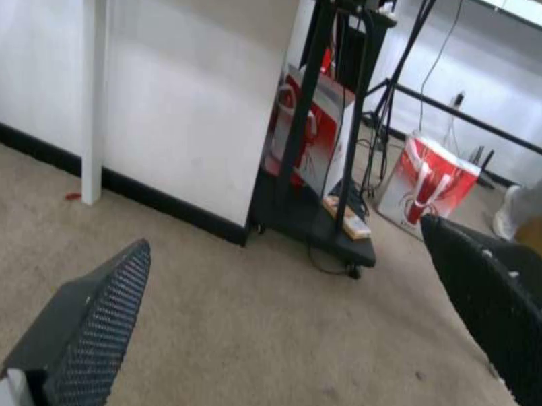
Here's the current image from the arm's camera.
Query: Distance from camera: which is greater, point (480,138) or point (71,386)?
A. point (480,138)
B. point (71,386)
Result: A.
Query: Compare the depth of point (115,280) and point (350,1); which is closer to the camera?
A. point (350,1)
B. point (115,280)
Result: B.
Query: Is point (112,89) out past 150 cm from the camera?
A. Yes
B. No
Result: B.
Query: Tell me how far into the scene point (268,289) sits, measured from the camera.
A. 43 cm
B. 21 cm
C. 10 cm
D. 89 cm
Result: D.
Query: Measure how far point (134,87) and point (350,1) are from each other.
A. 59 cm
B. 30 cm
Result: A.
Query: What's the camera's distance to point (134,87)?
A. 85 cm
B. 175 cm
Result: A.
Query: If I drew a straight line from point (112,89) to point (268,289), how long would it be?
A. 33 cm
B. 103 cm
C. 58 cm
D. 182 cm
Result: C.
